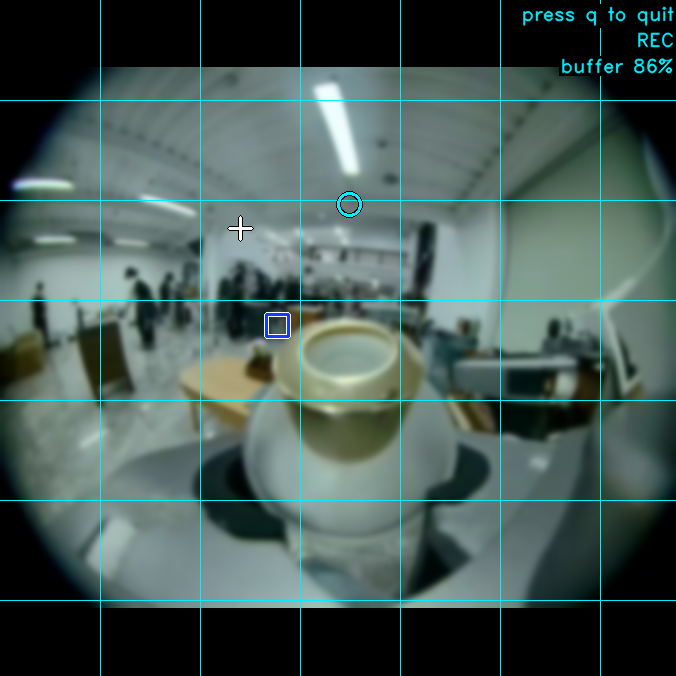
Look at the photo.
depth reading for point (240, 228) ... 3.56 m
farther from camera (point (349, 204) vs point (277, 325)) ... Point (277, 325)
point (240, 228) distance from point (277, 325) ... 3.28 m
